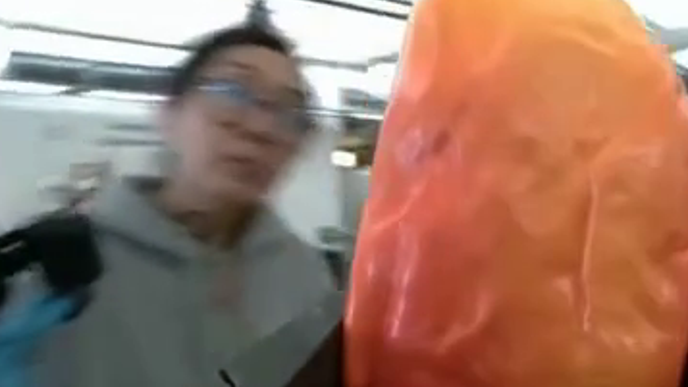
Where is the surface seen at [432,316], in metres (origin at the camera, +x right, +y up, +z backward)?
(0.012, -0.017, -0.083)

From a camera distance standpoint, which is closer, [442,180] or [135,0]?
[442,180]

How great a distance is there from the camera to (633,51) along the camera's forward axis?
84 mm

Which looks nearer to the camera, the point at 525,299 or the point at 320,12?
the point at 525,299

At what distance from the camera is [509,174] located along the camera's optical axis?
0.265ft

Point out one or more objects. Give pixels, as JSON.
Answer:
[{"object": "person", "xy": [199, 245]}]

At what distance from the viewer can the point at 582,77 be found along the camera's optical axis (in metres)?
0.082

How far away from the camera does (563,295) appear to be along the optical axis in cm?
7.8

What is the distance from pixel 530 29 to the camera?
0.084 m

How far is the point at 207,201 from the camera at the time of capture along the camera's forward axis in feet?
2.258

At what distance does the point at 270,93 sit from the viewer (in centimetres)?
68.8

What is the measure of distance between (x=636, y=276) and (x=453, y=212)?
2.6cm

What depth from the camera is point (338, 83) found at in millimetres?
4753

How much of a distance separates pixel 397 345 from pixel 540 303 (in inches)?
0.80

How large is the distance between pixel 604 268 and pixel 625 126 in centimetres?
2.0

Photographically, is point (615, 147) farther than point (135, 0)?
No

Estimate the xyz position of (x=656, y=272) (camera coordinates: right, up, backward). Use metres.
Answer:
(0.042, -0.011, -0.079)
